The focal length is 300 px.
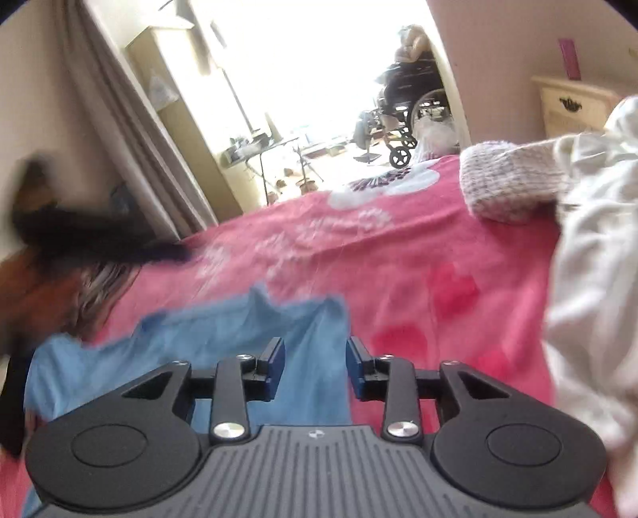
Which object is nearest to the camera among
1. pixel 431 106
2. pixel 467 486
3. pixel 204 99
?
pixel 467 486

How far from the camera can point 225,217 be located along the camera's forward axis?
2.010m

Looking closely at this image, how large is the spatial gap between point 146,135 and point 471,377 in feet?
5.873

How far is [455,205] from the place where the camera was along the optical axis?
1.132ft

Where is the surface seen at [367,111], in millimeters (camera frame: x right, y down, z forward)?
(350, -1153, 1862)

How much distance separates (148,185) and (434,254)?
158.5 cm

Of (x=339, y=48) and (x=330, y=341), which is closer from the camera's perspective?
(x=330, y=341)

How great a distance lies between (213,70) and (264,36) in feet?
2.661

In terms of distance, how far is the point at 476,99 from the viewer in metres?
1.040

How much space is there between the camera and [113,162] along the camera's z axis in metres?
1.369

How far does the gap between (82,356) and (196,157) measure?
1.692m

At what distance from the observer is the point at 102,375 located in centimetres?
34.1

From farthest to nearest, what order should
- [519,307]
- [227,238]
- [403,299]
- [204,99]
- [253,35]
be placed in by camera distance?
[253,35] → [204,99] → [227,238] → [403,299] → [519,307]

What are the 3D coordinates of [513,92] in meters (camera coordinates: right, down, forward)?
(0.872, -0.811, 0.923)

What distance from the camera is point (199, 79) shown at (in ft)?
5.652

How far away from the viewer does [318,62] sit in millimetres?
2359

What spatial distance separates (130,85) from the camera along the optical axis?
115.7 centimetres

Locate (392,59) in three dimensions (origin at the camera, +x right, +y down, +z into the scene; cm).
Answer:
(45.5, -130.5, 142.2)

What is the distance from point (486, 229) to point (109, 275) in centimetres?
70.2

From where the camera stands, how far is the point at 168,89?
1.491 m

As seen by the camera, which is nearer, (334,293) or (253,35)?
(334,293)

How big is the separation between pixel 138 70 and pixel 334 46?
1.808 m

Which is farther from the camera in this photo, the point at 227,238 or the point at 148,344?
the point at 227,238
